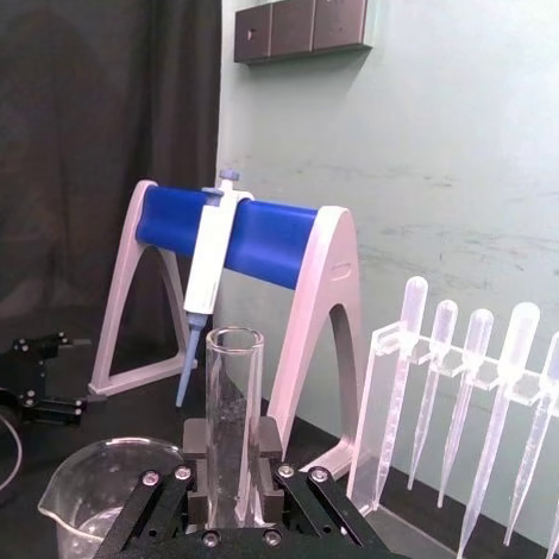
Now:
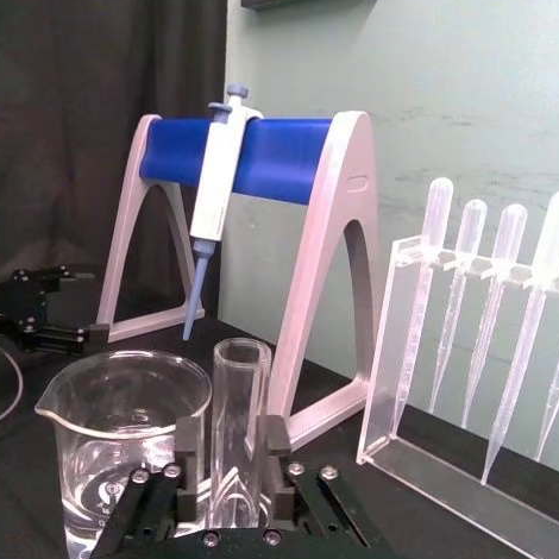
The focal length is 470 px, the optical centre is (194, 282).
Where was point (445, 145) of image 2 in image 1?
[428, 204]
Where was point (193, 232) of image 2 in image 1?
[186, 304]
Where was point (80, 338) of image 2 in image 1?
[78, 410]
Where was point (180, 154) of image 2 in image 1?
[174, 224]
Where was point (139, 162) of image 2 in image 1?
[135, 226]
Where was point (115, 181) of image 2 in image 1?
[111, 225]
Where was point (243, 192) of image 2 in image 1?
[234, 268]
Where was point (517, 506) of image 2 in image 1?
out of view
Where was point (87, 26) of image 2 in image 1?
[86, 81]
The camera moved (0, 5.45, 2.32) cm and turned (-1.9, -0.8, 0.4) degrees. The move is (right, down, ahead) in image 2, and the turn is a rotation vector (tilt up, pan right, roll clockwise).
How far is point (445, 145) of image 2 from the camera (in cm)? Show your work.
Match in image 1: (428, 204)
Lens distortion: small
Without the rotation = (428, 204) rotated by (1.9, 0.8, -0.4) degrees = (437, 186)
Parallax in y = 186 − 145 = 41 px
Pixels from centre = 186 − 282 = -96 px
Depth = (focal length × move down − pixels from centre × move ahead) / parallax = (470 × 5.45 − (-96) × 2.32) / 41 = (2561.5 − (-222.72)) / 41 = 2784.22 / 41 = 67.9 cm
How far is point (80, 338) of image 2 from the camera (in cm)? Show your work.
Match in image 1: (78, 410)
Lens distortion: small
Without the rotation = (78, 410) rotated by (1.9, 0.8, -0.4) degrees = (87, 394)
Parallax in y = 394 − 338 = 56 px
Pixels from centre = 394 − 282 = 112 px
Depth = (focal length × move down − pixels from centre × move ahead) / parallax = (470 × 5.45 − 112 × 2.32) / 56 = (2561.5 − 259.84) / 56 = 2301.66 / 56 = 41.1 cm
